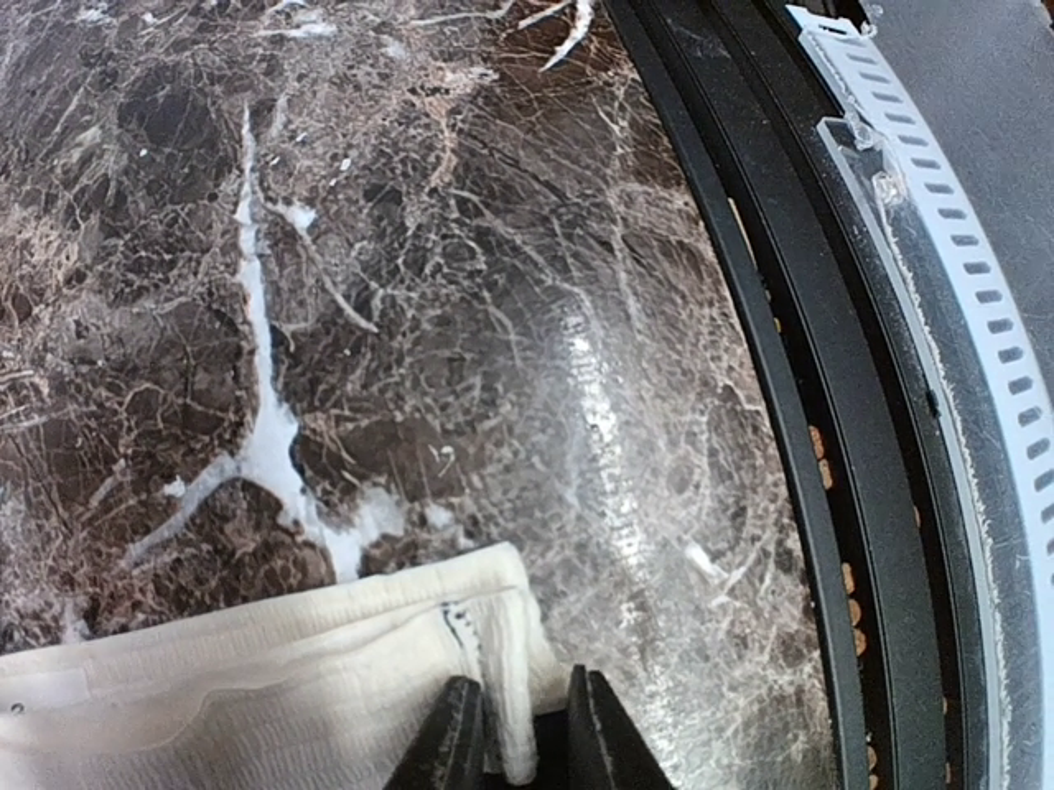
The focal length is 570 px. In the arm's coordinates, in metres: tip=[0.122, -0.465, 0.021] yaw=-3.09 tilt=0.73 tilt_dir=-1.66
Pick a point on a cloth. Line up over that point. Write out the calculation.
Cloth: pixel (305, 690)
Spot straight below the gripper: (524, 693)
Gap right in the picture ≈ -0.041 m
Gap up in the picture ≈ 0.000 m
Picture right, in the arm's axes = (cos(yaw), sin(yaw)) = (cos(-3.09), sin(-3.09)) = (-0.999, -0.052)
Picture up, in the arm's axes = (-sin(yaw), cos(yaw)) = (0.052, -0.999)
Move = gap right * picture right + gap up * picture up = -0.041 * (-0.999, -0.052) + 0.000 * (0.052, -0.999) = (0.041, 0.002) m
Goal = tip + move = (0.122, -0.465) + (0.041, 0.002) = (0.163, -0.463) m
Length of the move = sqrt(0.041^2 + 0.002^2) = 0.041 m
Lined up before moving (within 0.02 m)? 0.041 >= 0.02, so no
